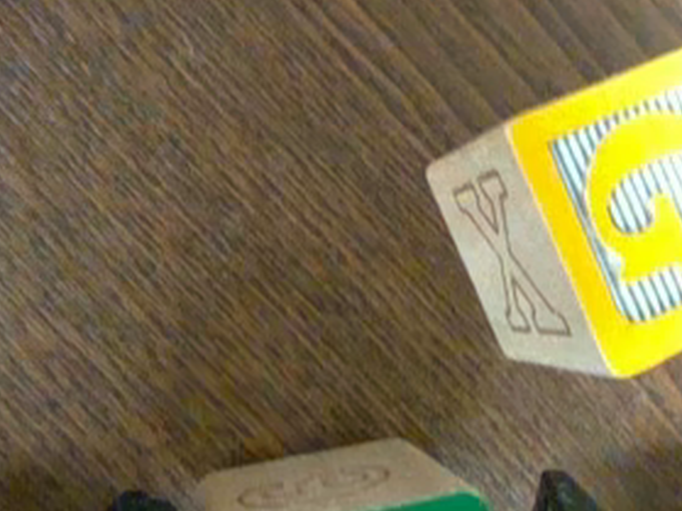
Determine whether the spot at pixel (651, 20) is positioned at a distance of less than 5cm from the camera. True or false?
false

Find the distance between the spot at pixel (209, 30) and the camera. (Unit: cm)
11.3cm from the camera.

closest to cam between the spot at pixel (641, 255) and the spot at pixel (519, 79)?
Pretty sure it's the spot at pixel (641, 255).

